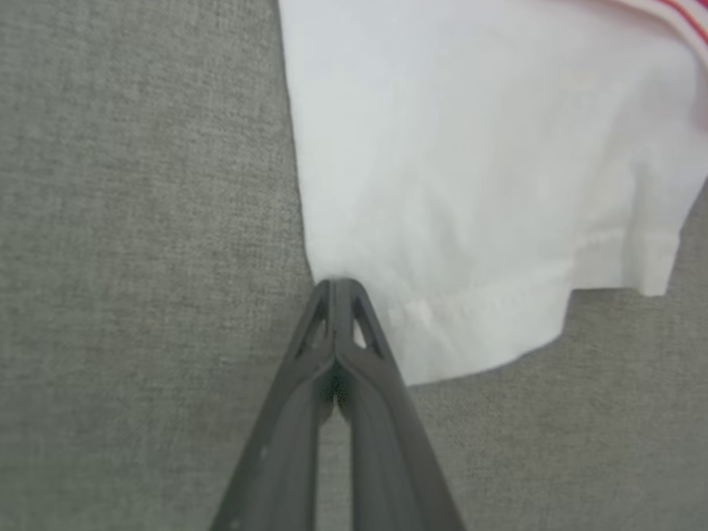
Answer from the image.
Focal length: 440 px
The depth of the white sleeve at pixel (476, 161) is 10 cm.
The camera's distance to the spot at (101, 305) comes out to 8 cm.
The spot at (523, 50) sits 11 cm from the camera.
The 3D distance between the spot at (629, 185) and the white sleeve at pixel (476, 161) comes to 4 cm.
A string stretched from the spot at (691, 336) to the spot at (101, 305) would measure 18 cm.
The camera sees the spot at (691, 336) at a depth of 15 cm.
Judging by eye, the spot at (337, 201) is 10 cm from the camera.
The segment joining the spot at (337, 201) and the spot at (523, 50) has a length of 6 cm.
